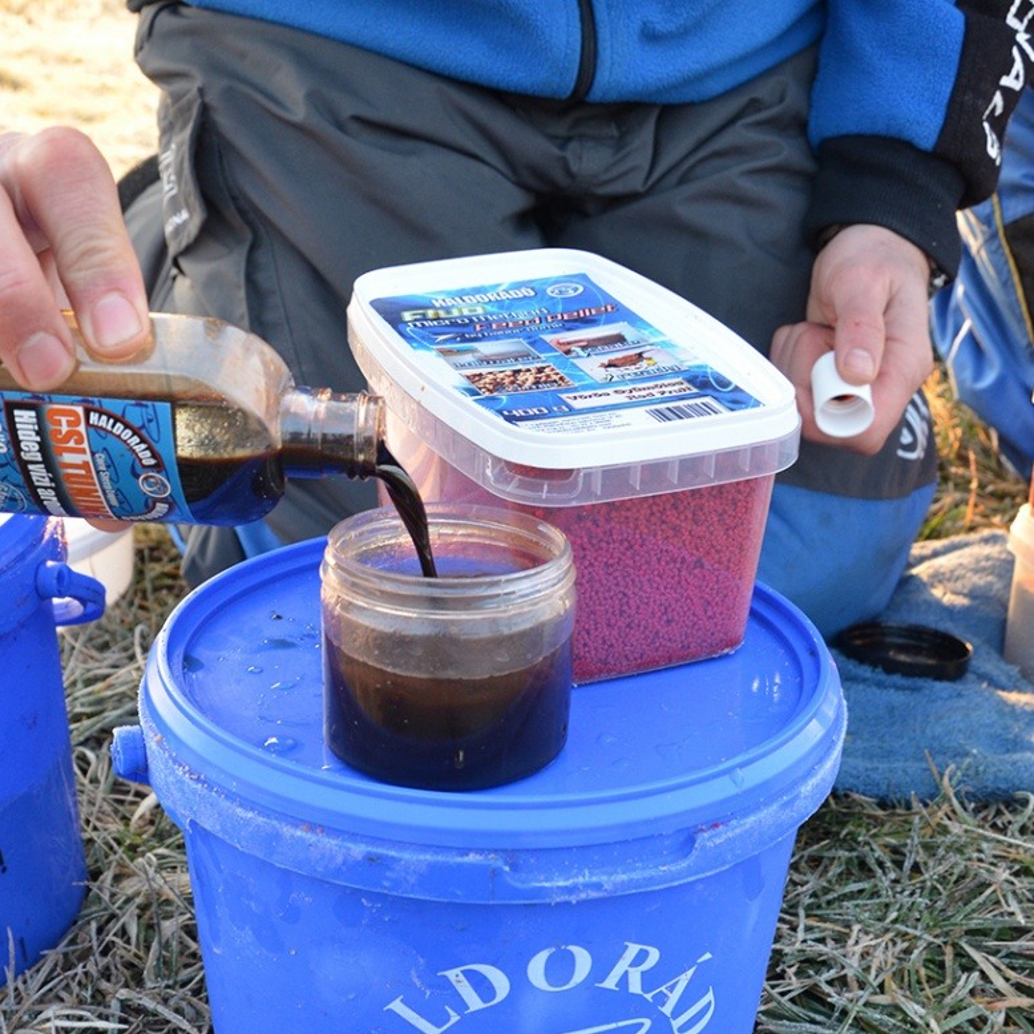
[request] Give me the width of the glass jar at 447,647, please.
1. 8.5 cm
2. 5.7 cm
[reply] 1.
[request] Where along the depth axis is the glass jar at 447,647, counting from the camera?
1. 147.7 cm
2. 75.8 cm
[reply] 2.
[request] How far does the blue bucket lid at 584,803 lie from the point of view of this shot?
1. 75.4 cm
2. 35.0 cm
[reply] 1.
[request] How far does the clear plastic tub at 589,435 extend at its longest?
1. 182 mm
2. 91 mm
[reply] 1.
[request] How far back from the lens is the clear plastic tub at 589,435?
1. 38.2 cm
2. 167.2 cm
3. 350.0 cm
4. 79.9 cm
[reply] 4.
